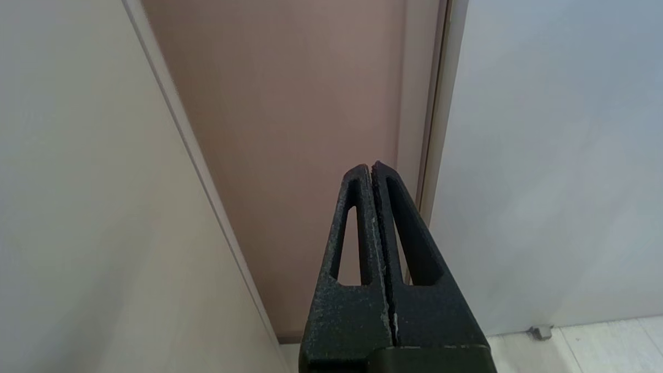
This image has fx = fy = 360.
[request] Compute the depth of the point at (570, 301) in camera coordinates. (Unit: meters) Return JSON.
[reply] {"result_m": 0.71}
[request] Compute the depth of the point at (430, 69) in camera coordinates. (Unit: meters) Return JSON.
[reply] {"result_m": 0.42}
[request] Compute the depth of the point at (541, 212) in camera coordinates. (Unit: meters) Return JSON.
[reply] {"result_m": 0.54}
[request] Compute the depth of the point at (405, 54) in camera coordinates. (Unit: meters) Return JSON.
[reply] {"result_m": 0.42}
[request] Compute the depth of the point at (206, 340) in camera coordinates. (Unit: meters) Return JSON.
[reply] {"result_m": 0.38}
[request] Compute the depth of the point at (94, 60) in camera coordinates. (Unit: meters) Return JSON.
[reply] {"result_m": 0.25}
